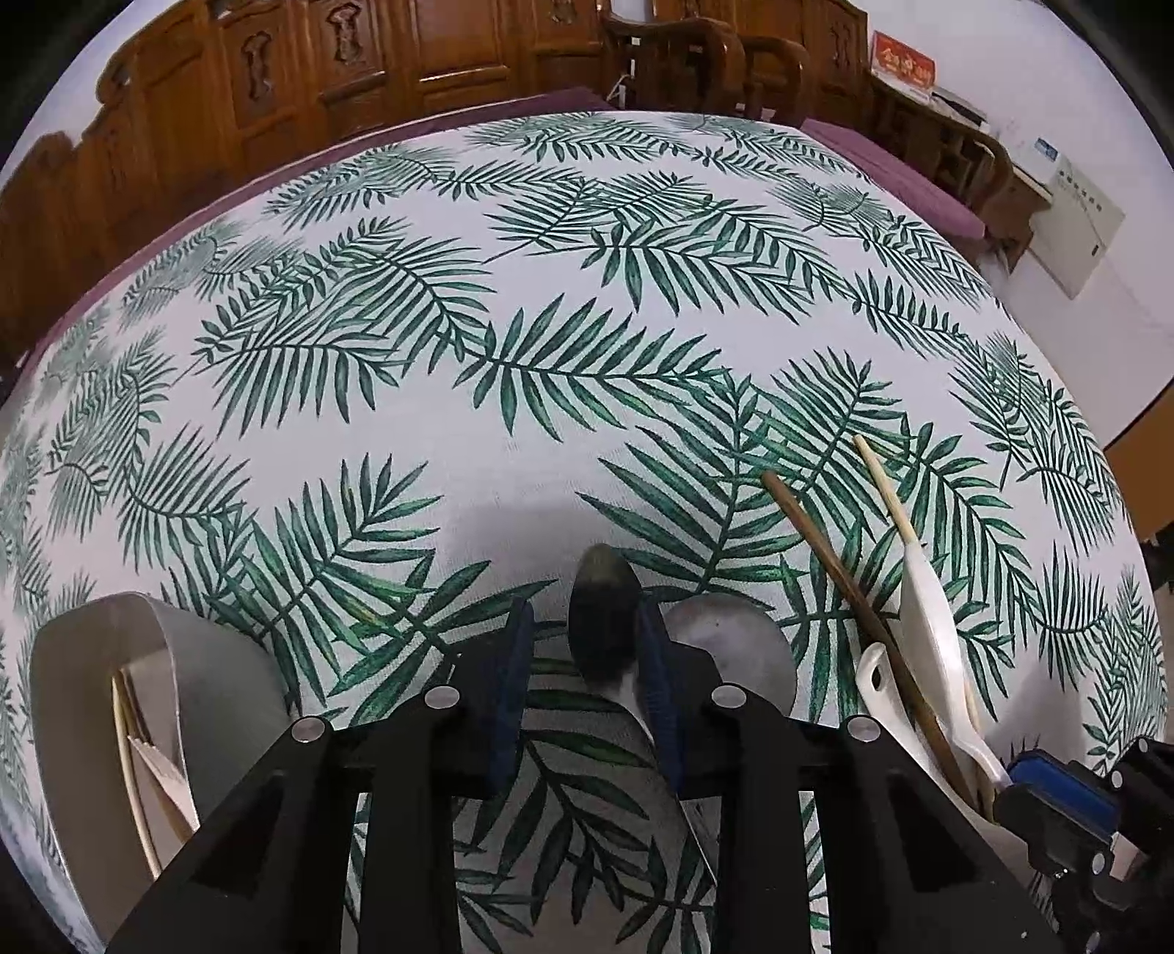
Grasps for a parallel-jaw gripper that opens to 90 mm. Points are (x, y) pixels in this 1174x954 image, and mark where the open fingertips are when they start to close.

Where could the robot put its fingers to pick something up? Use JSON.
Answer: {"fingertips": [[850, 745], [895, 635]]}

